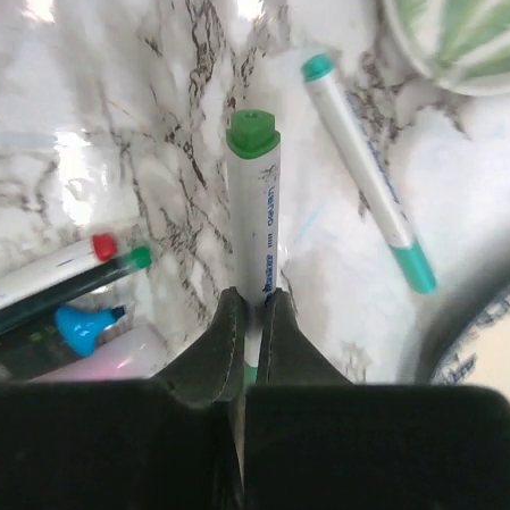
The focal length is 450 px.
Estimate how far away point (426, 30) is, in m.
0.17
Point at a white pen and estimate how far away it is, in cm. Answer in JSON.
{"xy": [358, 152], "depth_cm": 18.6}
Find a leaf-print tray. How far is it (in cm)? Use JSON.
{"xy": [486, 31], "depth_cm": 17.8}
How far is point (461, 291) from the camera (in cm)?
23.3
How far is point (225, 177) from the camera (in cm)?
19.3
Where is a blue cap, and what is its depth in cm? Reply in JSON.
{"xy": [319, 65], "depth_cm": 17.2}
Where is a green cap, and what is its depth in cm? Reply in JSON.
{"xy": [251, 135], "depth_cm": 9.8}
